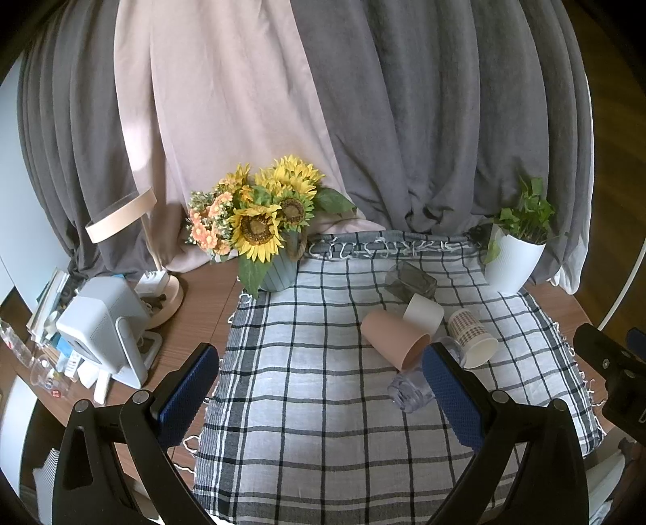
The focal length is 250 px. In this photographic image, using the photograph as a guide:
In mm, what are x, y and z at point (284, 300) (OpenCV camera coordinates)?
(-76, 57, 530)

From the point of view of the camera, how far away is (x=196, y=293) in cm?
58.3

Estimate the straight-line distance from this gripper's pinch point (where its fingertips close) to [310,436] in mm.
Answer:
264

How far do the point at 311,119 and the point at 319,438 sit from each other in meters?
0.612

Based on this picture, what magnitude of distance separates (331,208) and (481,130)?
1.391 feet

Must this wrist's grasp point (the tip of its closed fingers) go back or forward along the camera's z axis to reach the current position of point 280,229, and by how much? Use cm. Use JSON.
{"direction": "forward", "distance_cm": 24.8}

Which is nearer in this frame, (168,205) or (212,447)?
(212,447)

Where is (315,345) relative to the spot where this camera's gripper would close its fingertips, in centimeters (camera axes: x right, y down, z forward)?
(-0.9, 9.3, 30.4)

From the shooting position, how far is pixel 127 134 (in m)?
0.399

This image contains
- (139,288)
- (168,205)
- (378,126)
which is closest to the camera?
(378,126)

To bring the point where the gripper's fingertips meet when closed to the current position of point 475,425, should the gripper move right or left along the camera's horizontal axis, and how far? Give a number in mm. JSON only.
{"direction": "right", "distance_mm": 50}

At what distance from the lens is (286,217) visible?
0.386 metres

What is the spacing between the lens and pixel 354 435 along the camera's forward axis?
299 millimetres

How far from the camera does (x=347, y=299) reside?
1.707ft

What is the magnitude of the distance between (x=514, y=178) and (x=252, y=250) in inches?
24.67

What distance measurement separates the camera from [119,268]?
2.088ft

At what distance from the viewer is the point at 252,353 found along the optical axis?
16.73 inches

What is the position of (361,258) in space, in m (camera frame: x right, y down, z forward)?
(0.106, -0.040, 0.620)

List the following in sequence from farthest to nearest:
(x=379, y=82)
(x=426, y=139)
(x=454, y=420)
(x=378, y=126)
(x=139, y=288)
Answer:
(x=139, y=288)
(x=426, y=139)
(x=378, y=126)
(x=379, y=82)
(x=454, y=420)

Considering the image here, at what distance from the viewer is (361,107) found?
402 millimetres

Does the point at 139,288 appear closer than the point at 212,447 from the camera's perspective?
No

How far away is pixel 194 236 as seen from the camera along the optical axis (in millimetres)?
370

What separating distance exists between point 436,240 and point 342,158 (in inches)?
12.65

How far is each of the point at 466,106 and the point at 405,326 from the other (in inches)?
17.22

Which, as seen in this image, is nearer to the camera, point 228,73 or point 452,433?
point 452,433

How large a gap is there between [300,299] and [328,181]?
0.275 meters

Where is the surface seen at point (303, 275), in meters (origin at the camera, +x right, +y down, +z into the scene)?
(-0.041, 0.002, 0.596)
